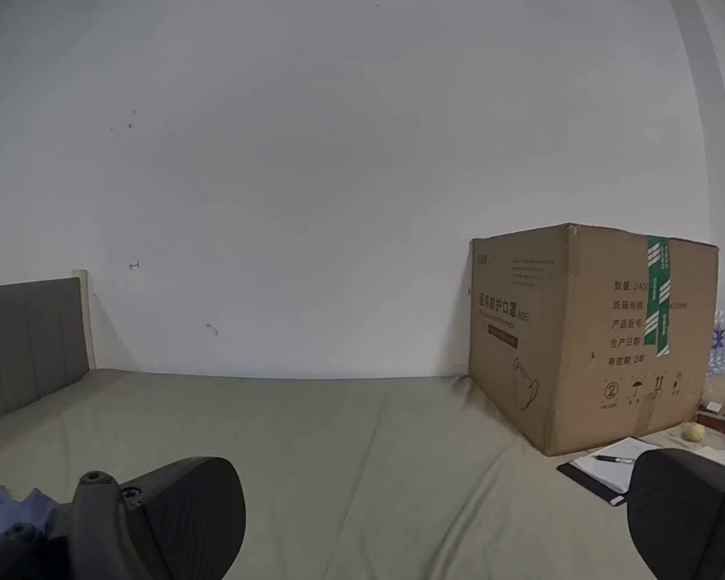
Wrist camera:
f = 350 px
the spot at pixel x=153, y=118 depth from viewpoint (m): 1.111
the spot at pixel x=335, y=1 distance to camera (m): 1.084
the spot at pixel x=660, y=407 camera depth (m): 0.590
